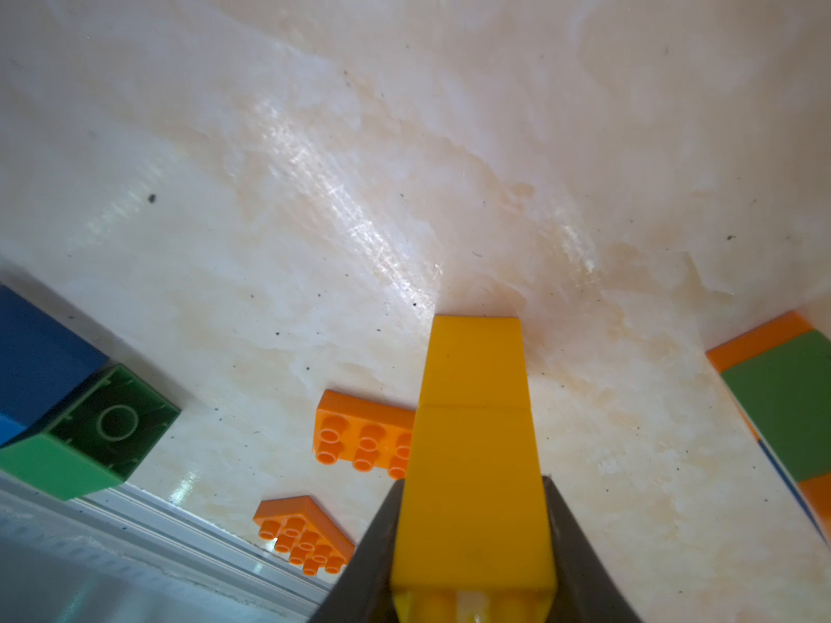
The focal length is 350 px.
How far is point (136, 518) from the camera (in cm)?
22.1
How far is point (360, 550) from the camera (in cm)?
6.4
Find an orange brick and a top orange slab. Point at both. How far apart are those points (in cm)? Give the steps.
Orange brick: pixel (363, 431), depth: about 14.9 cm
Top orange slab: pixel (789, 325), depth: about 12.4 cm
Offset across the image: about 16.5 cm
Depth offset = 14.9 - 12.4 = 2.5 cm
Total distance = sqrt(offset across the image^2 + depth offset^2) = sqrt(16.5^2 + 2.5^2) = 16.7 cm
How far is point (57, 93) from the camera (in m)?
0.09
